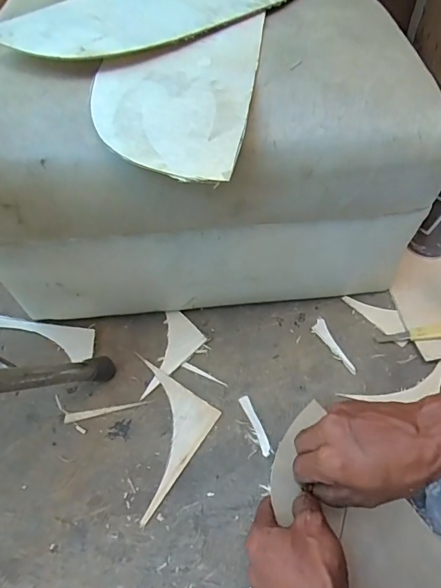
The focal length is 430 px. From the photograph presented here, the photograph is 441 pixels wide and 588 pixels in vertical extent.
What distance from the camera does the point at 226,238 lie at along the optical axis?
47.9 cm

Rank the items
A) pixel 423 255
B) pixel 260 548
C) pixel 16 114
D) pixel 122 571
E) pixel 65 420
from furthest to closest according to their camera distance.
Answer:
pixel 423 255
pixel 65 420
pixel 122 571
pixel 16 114
pixel 260 548

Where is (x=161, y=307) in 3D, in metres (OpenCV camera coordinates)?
(-0.081, 0.018, 0.595)

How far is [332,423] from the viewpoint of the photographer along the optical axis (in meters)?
0.368

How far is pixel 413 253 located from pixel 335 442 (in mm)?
396

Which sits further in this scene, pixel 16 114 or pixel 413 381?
pixel 413 381

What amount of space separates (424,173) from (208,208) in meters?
0.217

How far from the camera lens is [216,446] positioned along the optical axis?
0.518 m

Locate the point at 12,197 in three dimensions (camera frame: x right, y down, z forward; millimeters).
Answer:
(-196, -90, 402)

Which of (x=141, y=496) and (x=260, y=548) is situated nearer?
(x=260, y=548)

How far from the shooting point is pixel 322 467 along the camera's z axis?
36.2 cm

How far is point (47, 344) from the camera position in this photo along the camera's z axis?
600 mm

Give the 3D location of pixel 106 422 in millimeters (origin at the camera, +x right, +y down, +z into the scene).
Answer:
(-139, 156, 539)

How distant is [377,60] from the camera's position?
1.340 feet

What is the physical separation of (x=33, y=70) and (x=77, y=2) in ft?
0.360

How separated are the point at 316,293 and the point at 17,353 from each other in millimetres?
420

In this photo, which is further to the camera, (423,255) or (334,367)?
(423,255)

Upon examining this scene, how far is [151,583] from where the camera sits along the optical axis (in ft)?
1.475

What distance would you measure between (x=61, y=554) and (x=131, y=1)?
59.2 centimetres

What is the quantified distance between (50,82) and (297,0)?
12.25 inches

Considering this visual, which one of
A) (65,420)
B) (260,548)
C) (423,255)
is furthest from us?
(423,255)

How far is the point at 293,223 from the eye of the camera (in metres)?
0.467

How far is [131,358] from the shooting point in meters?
0.588
